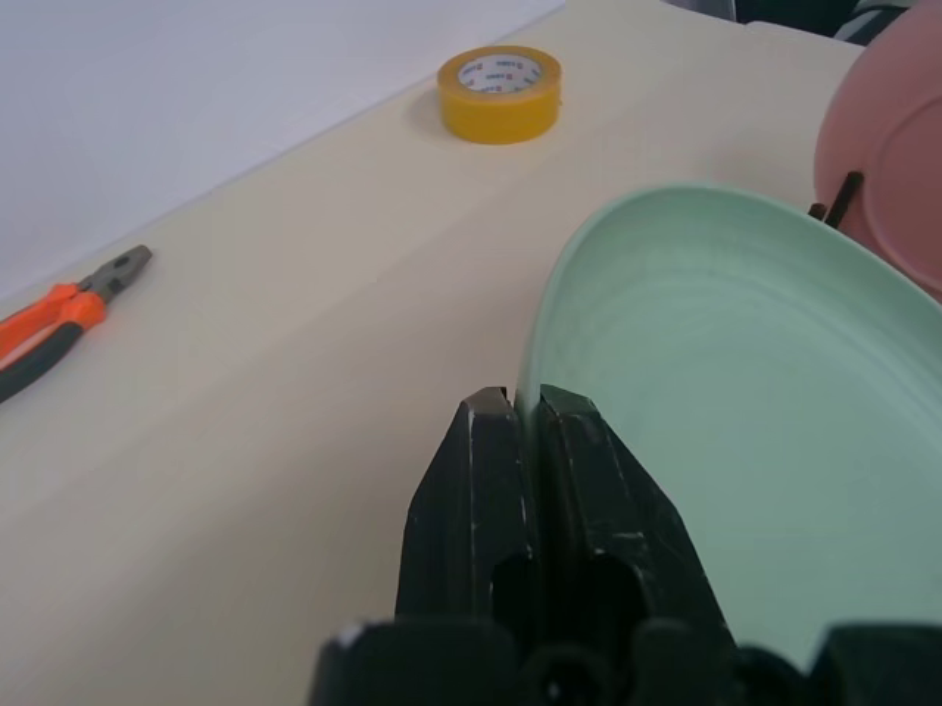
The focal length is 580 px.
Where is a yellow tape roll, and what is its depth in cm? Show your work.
Position in the image: (498, 91)
Edge pixels: (439, 94), (560, 94)
Span in pixels = 560 - 439 = 121 px
Real span ≈ 9.8 cm
Distance from the camera = focal length * real span / span in pixels = 580 * 9.8 / 121 = 47.0 cm
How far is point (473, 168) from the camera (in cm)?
45.2
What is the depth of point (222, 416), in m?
0.312
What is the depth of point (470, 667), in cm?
4.9
